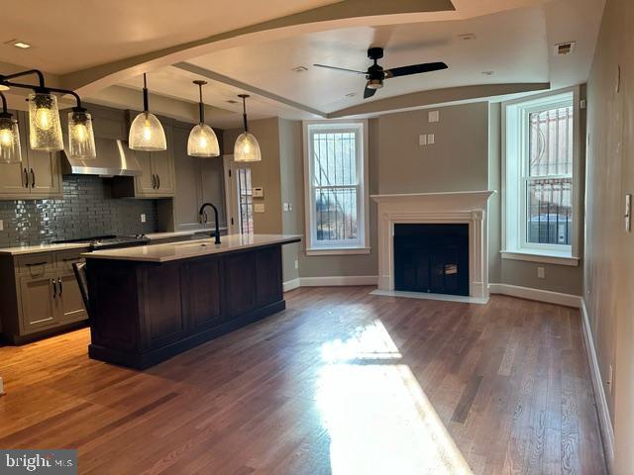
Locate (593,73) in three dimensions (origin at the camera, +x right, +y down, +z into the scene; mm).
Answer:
(2295, -1359, 3613)

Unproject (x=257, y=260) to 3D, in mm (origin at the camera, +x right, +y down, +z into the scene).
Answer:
(-653, 254, 4750)

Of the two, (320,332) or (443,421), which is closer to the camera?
(443,421)

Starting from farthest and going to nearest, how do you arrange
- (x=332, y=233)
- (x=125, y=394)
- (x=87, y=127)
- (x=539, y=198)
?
(x=332, y=233) → (x=539, y=198) → (x=125, y=394) → (x=87, y=127)

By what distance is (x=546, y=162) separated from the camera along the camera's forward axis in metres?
5.33

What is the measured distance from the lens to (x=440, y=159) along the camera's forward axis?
576cm

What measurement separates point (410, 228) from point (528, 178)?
1.60 metres

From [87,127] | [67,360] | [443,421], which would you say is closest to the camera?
[87,127]

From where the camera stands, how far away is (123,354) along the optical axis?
3.56 meters

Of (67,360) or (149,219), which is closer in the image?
(67,360)

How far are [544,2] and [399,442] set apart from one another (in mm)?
2588

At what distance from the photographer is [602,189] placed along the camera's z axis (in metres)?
2.79

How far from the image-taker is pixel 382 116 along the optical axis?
6121 mm

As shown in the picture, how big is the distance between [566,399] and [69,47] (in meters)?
4.21

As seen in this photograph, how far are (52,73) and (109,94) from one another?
1.14 metres

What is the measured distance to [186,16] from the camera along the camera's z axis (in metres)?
2.73

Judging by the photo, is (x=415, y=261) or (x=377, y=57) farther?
(x=415, y=261)

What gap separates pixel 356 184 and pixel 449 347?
3329mm

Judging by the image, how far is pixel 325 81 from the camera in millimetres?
4812

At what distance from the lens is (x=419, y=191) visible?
5934mm

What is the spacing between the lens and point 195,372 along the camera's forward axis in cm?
339

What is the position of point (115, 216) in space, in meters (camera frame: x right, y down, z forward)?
(-2.67, -0.28, 5.78)

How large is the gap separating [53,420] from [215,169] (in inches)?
189
